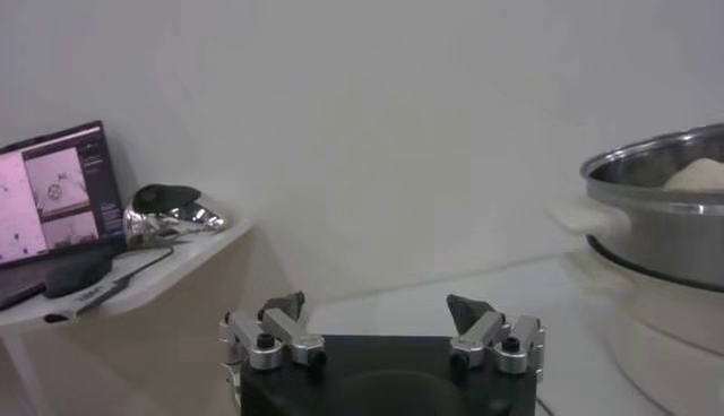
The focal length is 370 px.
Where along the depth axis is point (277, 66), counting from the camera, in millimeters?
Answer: About 672 mm from the camera.
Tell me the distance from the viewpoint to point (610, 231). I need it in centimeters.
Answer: Close to 31.4 cm.
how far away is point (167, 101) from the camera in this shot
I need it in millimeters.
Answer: Roughly 716 mm.
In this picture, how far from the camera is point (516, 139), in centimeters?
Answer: Roughly 64.1 cm from the viewpoint.
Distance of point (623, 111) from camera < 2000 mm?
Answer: yep
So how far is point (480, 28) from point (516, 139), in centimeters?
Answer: I get 19.3 cm.
